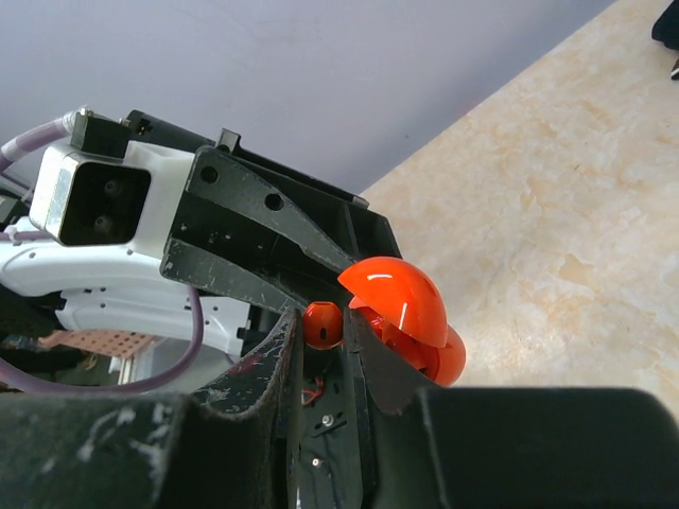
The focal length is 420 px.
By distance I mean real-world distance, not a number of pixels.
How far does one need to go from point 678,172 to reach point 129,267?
1.750 ft

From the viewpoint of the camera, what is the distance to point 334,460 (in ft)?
1.602

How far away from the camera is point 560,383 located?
0.385m

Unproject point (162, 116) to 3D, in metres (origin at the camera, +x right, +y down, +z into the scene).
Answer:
(-0.262, -0.211, 0.614)

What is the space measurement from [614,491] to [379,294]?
105 millimetres

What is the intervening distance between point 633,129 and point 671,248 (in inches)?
6.19

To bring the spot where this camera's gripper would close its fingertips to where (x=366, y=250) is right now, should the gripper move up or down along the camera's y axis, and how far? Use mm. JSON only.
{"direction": "up", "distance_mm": 24}

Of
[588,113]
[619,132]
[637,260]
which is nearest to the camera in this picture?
[637,260]

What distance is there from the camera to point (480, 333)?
18.13 inches

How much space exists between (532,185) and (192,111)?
48.7 centimetres

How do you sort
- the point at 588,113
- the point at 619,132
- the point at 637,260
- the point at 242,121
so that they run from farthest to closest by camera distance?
the point at 242,121 > the point at 588,113 > the point at 619,132 > the point at 637,260

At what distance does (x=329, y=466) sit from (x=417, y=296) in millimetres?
429

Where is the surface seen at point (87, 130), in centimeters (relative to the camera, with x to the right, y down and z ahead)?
(-11.1, -5.6, 18.2)

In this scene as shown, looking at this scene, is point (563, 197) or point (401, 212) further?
point (401, 212)

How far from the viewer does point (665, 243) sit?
0.387 m

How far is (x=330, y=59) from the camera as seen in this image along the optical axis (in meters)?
0.605

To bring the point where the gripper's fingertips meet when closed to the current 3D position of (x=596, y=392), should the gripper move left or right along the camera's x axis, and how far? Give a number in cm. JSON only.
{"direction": "right", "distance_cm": 2.5}

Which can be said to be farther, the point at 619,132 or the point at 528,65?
the point at 528,65

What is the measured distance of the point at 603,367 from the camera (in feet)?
1.215

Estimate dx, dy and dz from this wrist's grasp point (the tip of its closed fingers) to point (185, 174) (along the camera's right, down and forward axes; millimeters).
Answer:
(-74, -62, 60)

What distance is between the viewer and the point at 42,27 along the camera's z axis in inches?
20.02

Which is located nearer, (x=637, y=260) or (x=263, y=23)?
(x=637, y=260)

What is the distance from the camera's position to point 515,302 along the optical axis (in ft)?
1.482

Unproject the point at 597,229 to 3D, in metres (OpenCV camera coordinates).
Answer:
(0.272, -0.030, 0.433)

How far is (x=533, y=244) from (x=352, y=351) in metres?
0.431

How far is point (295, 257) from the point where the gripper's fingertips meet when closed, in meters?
0.079

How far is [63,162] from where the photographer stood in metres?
0.176
